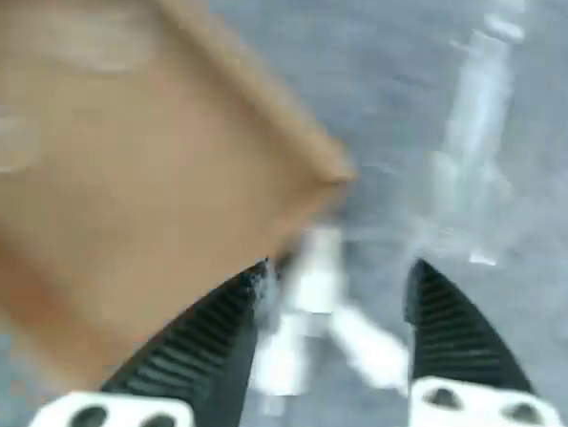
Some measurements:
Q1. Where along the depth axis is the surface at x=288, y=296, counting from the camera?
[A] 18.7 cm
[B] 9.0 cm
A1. A

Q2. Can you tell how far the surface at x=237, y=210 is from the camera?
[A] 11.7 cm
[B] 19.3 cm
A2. B

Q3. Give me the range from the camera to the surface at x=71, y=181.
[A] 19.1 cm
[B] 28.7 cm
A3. A

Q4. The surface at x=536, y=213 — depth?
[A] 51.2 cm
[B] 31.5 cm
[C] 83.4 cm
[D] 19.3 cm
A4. D

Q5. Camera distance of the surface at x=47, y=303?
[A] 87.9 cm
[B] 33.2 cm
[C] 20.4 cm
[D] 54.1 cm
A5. C

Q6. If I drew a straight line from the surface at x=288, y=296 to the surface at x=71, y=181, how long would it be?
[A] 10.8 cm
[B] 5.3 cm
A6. A

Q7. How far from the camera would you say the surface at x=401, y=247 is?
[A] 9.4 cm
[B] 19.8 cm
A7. B

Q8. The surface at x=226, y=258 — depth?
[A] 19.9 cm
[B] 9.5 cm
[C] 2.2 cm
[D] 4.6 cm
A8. A

